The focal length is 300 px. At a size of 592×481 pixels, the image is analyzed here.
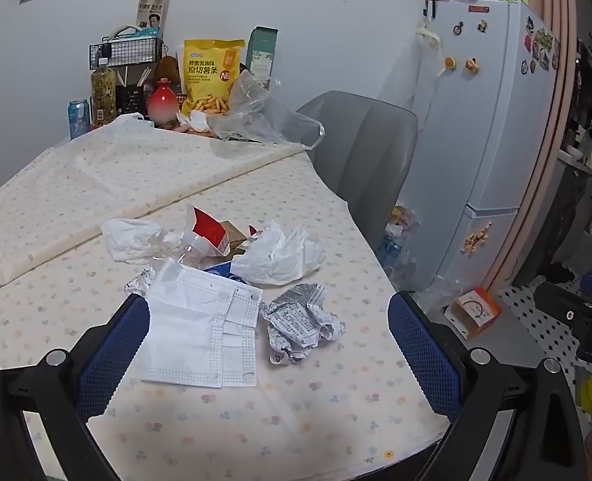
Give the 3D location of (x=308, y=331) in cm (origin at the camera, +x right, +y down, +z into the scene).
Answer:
(1.1, 7.5, 23.6)

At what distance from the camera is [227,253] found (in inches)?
12.17

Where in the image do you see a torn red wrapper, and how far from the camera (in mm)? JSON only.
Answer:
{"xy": [209, 232], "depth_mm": 324}

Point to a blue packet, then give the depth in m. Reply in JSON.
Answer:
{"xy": [222, 269], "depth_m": 0.281}

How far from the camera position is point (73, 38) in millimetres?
702

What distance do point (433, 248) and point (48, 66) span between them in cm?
185.8

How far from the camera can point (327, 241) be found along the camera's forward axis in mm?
419

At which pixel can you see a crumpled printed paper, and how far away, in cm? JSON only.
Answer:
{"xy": [301, 326], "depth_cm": 23.9}

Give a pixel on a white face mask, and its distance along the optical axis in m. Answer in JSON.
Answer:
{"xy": [202, 338], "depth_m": 0.226}

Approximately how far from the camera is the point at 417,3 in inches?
38.34

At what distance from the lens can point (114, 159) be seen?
526mm

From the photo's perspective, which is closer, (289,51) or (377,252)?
(289,51)

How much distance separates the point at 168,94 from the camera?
0.770 m

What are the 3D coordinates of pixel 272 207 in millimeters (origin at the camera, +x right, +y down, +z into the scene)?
(-37, -53, 474)

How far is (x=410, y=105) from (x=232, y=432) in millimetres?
1452

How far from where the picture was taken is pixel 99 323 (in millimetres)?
233

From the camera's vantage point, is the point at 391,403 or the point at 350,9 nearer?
the point at 391,403

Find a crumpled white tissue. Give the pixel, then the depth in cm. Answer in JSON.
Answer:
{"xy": [279, 256], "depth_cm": 31.4}

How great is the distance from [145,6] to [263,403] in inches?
45.51

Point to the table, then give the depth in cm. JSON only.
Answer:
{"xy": [248, 439], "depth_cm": 18.3}

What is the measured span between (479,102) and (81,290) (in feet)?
4.186

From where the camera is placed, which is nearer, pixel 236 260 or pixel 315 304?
pixel 315 304

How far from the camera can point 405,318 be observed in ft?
0.325
